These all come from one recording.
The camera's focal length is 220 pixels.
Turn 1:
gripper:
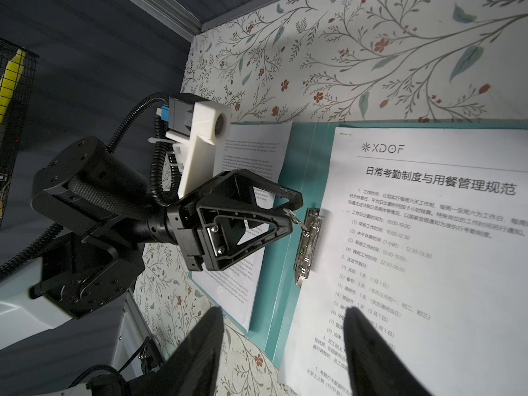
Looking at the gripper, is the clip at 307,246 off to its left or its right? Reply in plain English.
For alignment with the clip at 307,246, the direction of travel is right.
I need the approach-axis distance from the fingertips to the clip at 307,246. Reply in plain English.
Moving straight along its axis, the tool tip reaches the level of the clip at 307,246 after 16.2 centimetres.
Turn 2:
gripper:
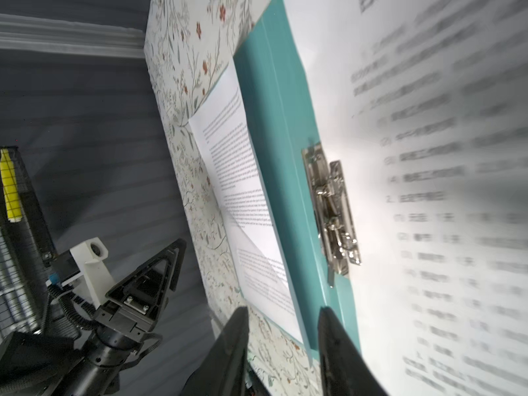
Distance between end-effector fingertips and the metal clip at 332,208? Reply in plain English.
The distance separating the metal clip at 332,208 from the fingertips is 8.8 centimetres.
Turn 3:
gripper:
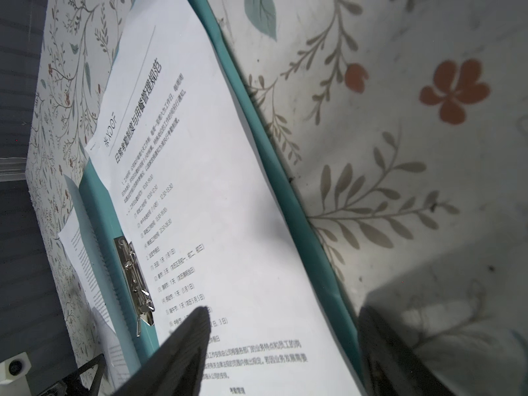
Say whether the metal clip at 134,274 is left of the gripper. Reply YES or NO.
YES
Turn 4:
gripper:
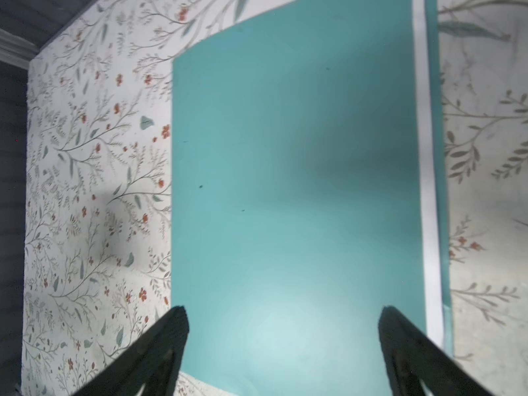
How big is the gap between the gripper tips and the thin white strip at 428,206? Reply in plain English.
The separation between the fingertips and the thin white strip at 428,206 measures 11.7 centimetres.
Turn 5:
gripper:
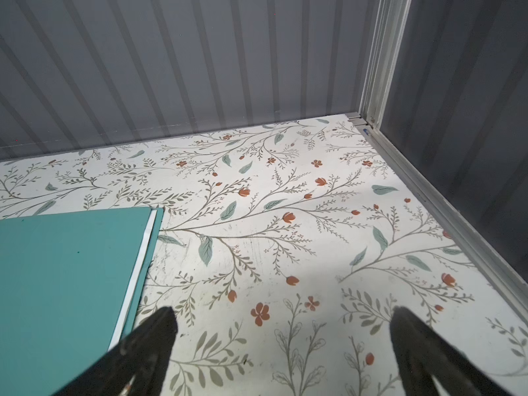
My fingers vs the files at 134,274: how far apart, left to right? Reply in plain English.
Centering the tool tip on the files at 134,274 calls for a sideways translation of 14.8 centimetres to the left.
